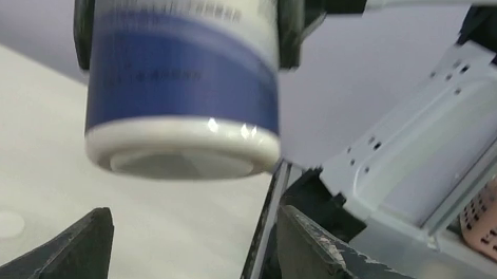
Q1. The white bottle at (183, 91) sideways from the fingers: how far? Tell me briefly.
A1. From here, 1 mm to the left.

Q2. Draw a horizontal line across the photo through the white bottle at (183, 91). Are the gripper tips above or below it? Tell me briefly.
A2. The gripper tips appear below the white bottle at (183, 91) in the photo.

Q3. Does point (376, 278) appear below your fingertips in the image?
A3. Yes.

